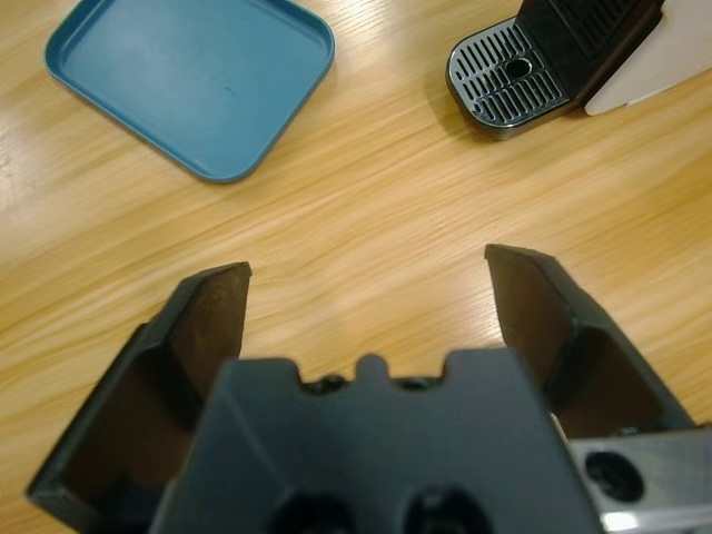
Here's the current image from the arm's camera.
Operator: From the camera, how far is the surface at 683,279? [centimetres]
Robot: 25.3 centimetres
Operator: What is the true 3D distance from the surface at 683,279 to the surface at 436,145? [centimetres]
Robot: 22.0 centimetres
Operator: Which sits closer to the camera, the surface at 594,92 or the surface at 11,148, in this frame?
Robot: the surface at 594,92
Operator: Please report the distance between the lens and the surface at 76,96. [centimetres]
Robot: 28.6 centimetres
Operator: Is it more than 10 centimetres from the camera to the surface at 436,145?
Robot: yep
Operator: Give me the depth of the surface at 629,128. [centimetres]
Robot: 26.8 centimetres
